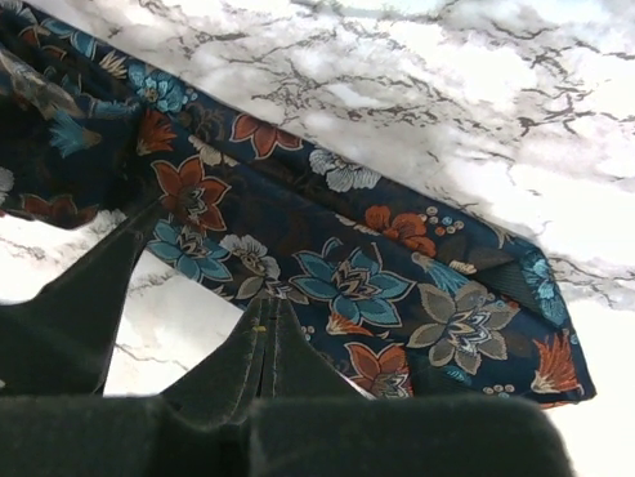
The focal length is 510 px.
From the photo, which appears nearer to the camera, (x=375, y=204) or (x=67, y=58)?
(x=375, y=204)

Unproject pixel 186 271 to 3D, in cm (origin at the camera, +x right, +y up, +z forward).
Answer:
(-5.4, -1.4, 20.7)

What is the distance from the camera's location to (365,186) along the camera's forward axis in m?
0.173

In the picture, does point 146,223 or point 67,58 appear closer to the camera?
point 146,223

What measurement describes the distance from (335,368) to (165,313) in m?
0.085

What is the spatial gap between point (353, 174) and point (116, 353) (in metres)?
0.155

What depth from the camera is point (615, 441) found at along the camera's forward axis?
174 millimetres

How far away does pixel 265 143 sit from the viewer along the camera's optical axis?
0.181m

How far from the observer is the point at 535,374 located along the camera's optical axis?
0.530 ft

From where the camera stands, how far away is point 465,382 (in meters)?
0.171

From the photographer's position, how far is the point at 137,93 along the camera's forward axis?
196 millimetres

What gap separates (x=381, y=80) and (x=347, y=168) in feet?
0.101

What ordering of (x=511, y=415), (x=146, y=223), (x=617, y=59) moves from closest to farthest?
(x=511, y=415)
(x=617, y=59)
(x=146, y=223)

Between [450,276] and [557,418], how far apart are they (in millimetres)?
66

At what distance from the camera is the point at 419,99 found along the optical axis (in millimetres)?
166

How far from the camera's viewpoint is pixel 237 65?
18.4 cm

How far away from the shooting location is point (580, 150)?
0.155 m

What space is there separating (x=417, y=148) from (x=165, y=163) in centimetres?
9.4

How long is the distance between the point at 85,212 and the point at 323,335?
105 mm

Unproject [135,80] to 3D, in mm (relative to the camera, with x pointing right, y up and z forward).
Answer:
(-71, 62, 194)

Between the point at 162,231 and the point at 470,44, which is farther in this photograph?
the point at 162,231

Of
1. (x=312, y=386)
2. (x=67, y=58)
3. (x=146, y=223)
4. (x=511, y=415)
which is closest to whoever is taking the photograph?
(x=511, y=415)

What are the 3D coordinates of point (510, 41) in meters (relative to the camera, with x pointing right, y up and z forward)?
(0.057, 0.058, 0.153)
